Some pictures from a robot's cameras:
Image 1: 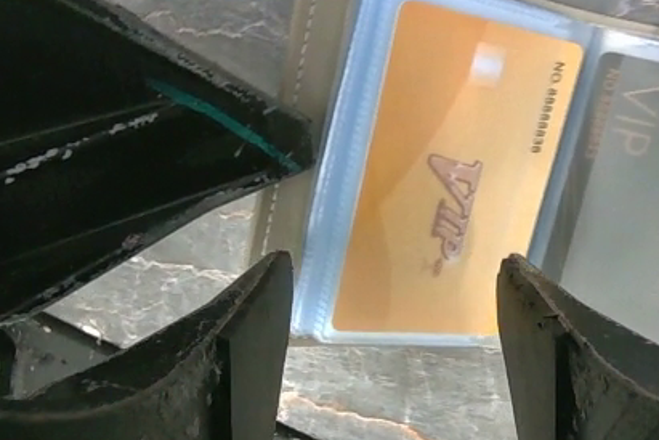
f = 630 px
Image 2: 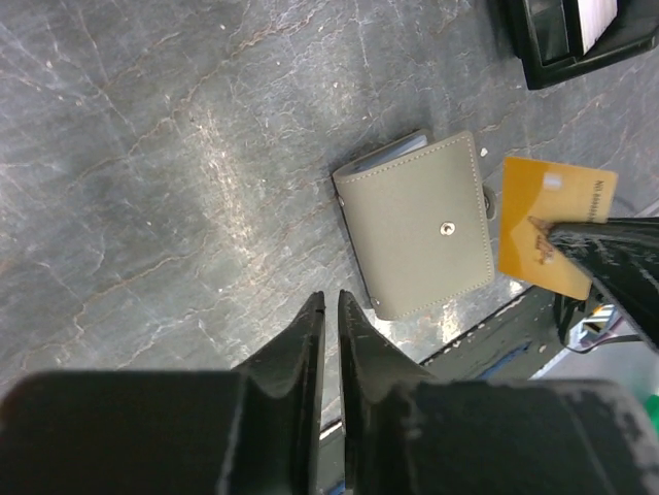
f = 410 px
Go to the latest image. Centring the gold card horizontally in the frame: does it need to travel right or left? left
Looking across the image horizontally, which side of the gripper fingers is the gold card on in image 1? right
